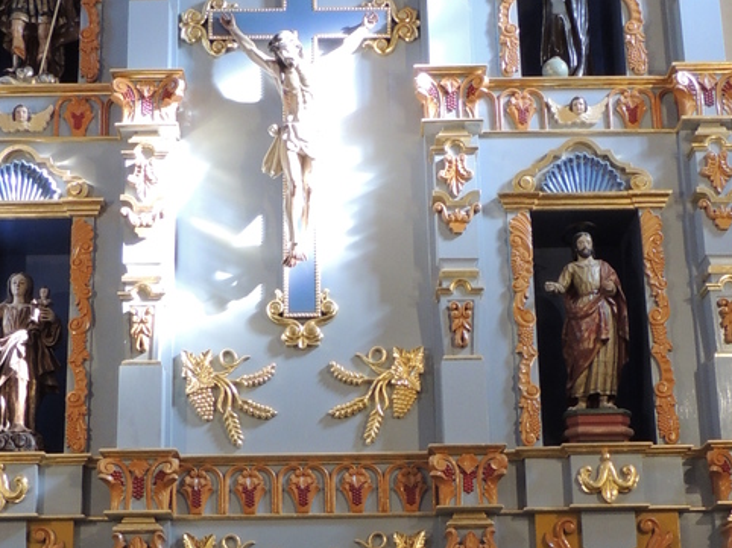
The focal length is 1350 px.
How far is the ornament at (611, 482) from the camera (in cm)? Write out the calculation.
Endpoints: (582, 466), (630, 492)
True size ≈ 25.9 cm
Size in pixels = √((630 − 582)² + (492 − 466)²) = 55 px
Distance from the camera = focal length × true size / size in pixels = 1350 × 25.9 / 55 = 635.7 cm
